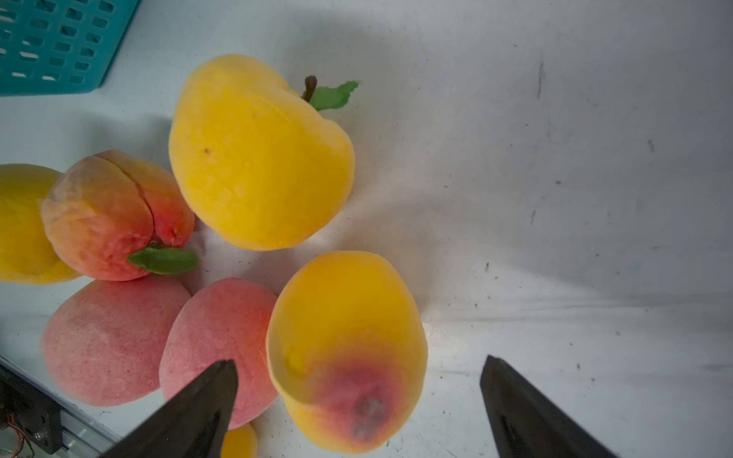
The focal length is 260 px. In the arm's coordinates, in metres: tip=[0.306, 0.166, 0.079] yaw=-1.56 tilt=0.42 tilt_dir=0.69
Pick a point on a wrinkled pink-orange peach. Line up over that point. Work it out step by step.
Wrinkled pink-orange peach: at (113, 205)
Where the gripper would land: (358, 375)
Error right in the picture ≈ -0.137 m
Error up in the picture ≈ 0.055 m
Picture right, in the arm's axes = (cos(yaw), sin(yaw)) = (cos(-1.56), sin(-1.56)) = (0.011, -1.000)
Picture up, in the arm's axes = (-sin(yaw), cos(yaw)) = (1.000, 0.011)
Move = error right × picture right + error up × picture up = -0.137 × (0.011, -1.000) + 0.055 × (1.000, 0.011) = (0.053, 0.138) m
Goal = tip + move = (0.306, 0.166) + (0.053, 0.138) = (0.359, 0.304) m
Distance to move = √(0.053² + 0.138²) = 0.148 m
Lined up before the move (within 0.02 m)? 0.148 ≥ 0.02, so no
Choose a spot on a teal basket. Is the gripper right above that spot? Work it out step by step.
Teal basket: at (59, 37)
Where the gripper would land: (358, 375)
Error right in the picture ≈ -0.186 m
Error up in the picture ≈ 0.145 m
Picture right, in the arm's axes = (cos(yaw), sin(yaw)) = (cos(-1.56), sin(-1.56)) = (0.011, -1.000)
Picture up, in the arm's axes = (-sin(yaw), cos(yaw)) = (1.000, 0.011)
Move = error right × picture right + error up × picture up = -0.186 × (0.011, -1.000) + 0.145 × (1.000, 0.011) = (0.143, 0.188) m
Goal = tip + move = (0.306, 0.166) + (0.143, 0.188) = (0.449, 0.354) m
Distance to move = √(0.143² + 0.188²) = 0.236 m
Lined up (within 0.02 m)? 0.236 ≥ 0.02, so no
